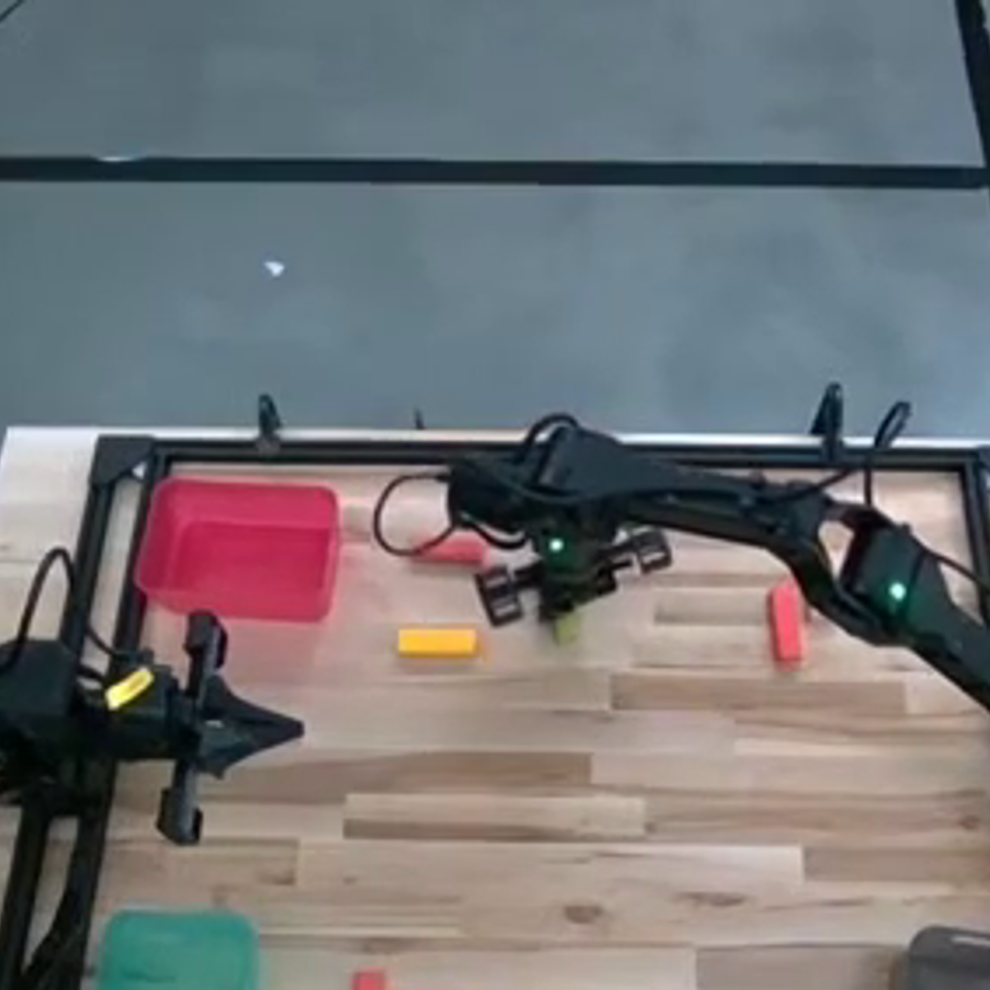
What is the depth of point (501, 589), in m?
1.028
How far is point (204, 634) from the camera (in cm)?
88.0
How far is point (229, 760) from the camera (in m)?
0.892
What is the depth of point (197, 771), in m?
0.865
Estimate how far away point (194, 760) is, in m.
0.851
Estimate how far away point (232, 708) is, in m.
0.874
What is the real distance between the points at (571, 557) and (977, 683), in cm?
34.4
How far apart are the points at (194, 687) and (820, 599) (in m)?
0.488
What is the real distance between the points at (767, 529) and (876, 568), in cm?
8.9
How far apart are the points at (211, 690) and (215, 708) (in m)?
0.014
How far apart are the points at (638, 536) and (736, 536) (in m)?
0.215
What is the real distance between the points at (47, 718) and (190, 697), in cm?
10.8
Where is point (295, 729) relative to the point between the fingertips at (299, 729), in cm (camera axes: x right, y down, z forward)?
-0.2, -0.1, -0.6
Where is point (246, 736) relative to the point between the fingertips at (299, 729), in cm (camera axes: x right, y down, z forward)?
-3.8, 0.4, -1.5
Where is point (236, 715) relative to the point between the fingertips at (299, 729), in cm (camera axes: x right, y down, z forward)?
-4.7, -1.2, -1.1
